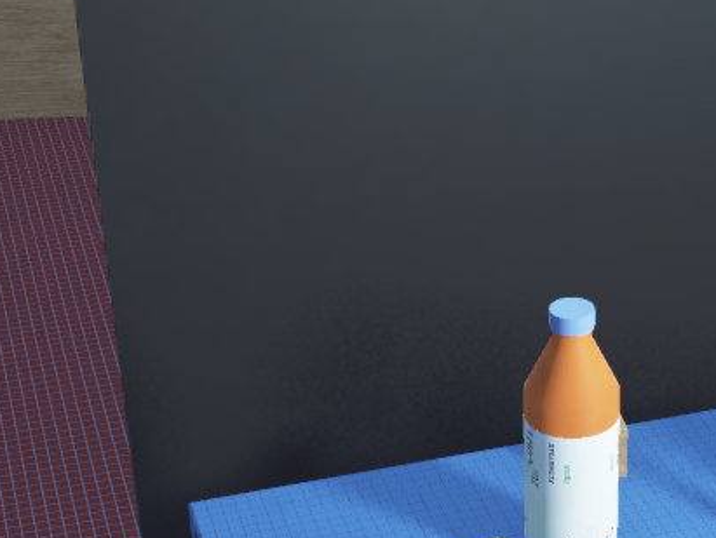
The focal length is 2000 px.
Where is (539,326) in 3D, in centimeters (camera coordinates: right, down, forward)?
(17.3, 5.5, 191.0)

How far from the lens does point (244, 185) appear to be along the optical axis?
177.0 cm

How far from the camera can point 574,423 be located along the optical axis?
132.8 cm

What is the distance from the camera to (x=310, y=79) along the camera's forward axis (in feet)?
5.712

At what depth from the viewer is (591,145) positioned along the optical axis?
1.838 meters

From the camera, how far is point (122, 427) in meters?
2.839

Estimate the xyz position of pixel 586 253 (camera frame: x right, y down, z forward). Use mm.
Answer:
(215, -15, 1887)

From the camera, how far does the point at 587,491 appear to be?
1354 mm

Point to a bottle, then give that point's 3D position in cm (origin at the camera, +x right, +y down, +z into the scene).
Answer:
(572, 451), at (14.4, 12.3, 133.8)

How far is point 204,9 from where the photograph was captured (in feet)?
5.545

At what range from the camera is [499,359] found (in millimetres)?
1916
